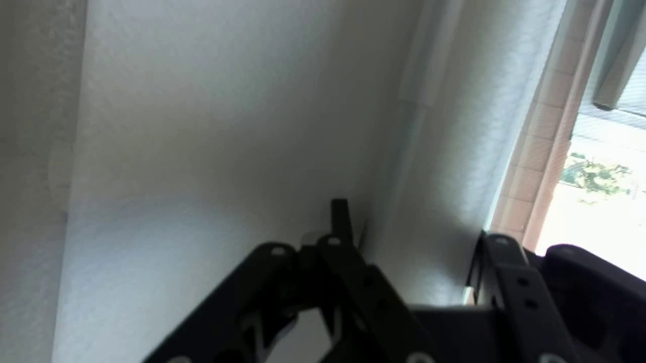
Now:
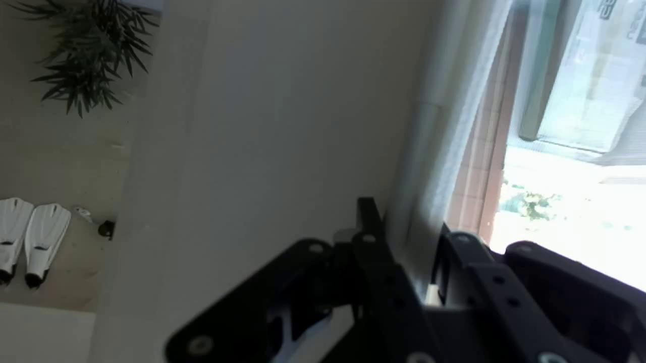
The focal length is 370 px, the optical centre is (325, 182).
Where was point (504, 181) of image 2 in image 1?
[570, 154]
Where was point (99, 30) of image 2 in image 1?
out of view
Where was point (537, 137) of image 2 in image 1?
[616, 106]
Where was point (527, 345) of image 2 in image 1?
on the gripper
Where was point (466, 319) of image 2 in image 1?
on the gripper
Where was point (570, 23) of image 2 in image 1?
out of view
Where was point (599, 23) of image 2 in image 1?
out of view
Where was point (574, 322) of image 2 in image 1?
on the gripper
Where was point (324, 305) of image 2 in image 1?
on the gripper
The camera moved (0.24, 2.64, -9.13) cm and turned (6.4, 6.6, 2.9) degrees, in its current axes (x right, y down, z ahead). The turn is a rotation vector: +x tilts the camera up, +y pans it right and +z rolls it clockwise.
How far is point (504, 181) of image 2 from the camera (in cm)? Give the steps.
Match in image 1: (570, 154)
Lens distortion: small
With the camera's turn undone = (570, 154) rotated by (-6.4, -6.6, -2.9) degrees = (511, 185)
Disparity in x = 511 - 504 = 7 px, too small to triangulate
Depth by eye: about 249.7 cm
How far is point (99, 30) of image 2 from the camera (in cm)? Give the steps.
Match in image 1: out of view, so can't triangulate
Depth by eye: about 201.0 cm
